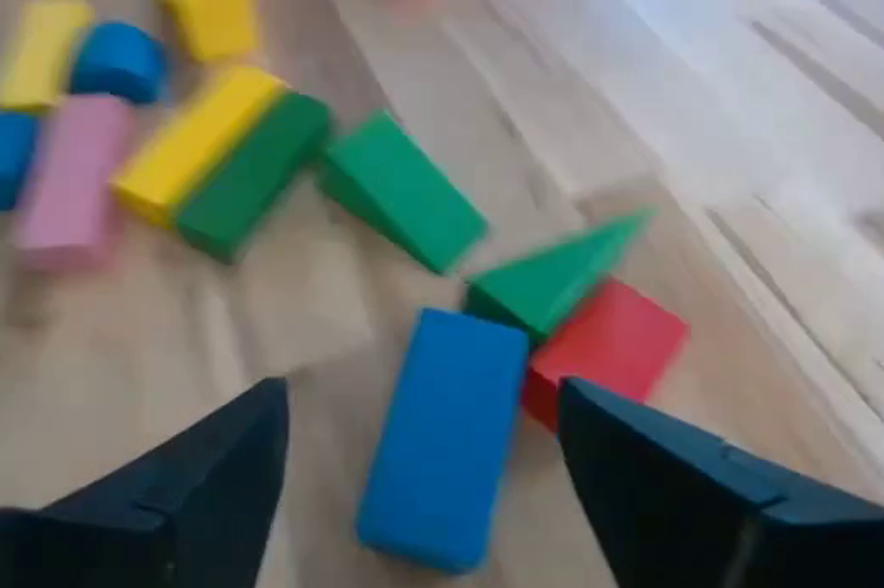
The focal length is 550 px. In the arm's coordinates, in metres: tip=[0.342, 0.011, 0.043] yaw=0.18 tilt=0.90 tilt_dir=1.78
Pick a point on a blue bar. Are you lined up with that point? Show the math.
Blue bar: pixel (443, 438)
Spot straight below the gripper: (424, 438)
Error right in the image ≈ 0.004 m
Error up in the image ≈ 0.000 m
Image right, in the arm's axes = (cos(yaw), sin(yaw)) = (cos(0.18), sin(0.18)) = (0.984, 0.179)
Image up, in the arm's axes = (-sin(yaw), cos(yaw)) = (-0.179, 0.984)
Move = error right × image right + error up × image up = 0.004 × (0.984, 0.179) + 0.000 × (-0.179, 0.984) = (0.004, 0.001) m
Goal = tip + move = (0.342, 0.011) + (0.004, 0.001) = (0.346, 0.012) m
Length of the move = √(0.004² + 0.001²) = 0.004 m
Lined up (within 0.02 m)? 0.004 < 0.02, so yes
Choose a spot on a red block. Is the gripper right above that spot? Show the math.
Red block: pixel (607, 345)
Spot straight below the gripper: (424, 438)
Error right in the image ≈ 0.052 m
Error up in the image ≈ 0.030 m
Image right, in the arm's axes = (cos(yaw), sin(yaw)) = (cos(0.18), sin(0.18)) = (0.984, 0.179)
Image up, in the arm's axes = (-sin(yaw), cos(yaw)) = (-0.179, 0.984)
Move = error right × image right + error up × image up = 0.052 × (0.984, 0.179) + 0.030 × (-0.179, 0.984) = (0.046, 0.039) m
Goal = tip + move = (0.342, 0.011) + (0.046, 0.039) = (0.388, 0.050) m
Length of the move = √(0.046² + 0.039²) = 0.060 m
Lined up (within 0.02 m)? 0.060 ≥ 0.02, so no
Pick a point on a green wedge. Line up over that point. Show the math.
Green wedge: pixel (553, 274)
Spot straight below the gripper: (424, 438)
Error right in the image ≈ 0.038 m
Error up in the image ≈ 0.048 m
Image right, in the arm's axes = (cos(yaw), sin(yaw)) = (cos(0.18), sin(0.18)) = (0.984, 0.179)
Image up, in the arm's axes = (-sin(yaw), cos(yaw)) = (-0.179, 0.984)
Move = error right × image right + error up × image up = 0.038 × (0.984, 0.179) + 0.048 × (-0.179, 0.984) = (0.029, 0.054) m
Goal = tip + move = (0.342, 0.011) + (0.029, 0.054) = (0.371, 0.065) m
Length of the move = √(0.029² + 0.054²) = 0.061 m
Already lined up (within 0.02 m)? 0.061 ≥ 0.02, so no
